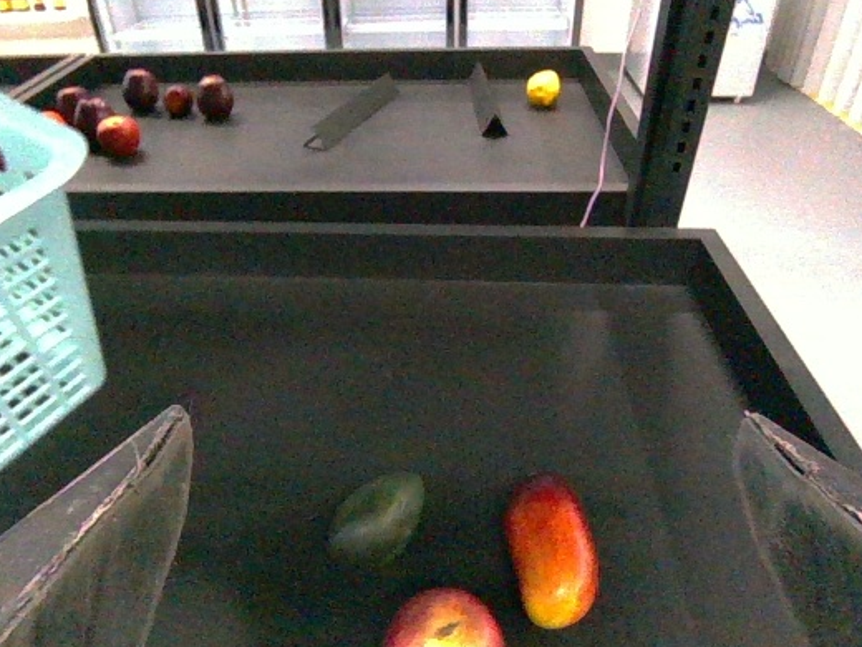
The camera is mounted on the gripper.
Query: So how far away from us is the apple at 443,634 in this picture, in cm?
Result: 41.7cm
Query: In the wrist-mounted camera's picture, how far above or below the tool's aim does the apple at 443,634 appear, in cm?
Result: down 33.1cm
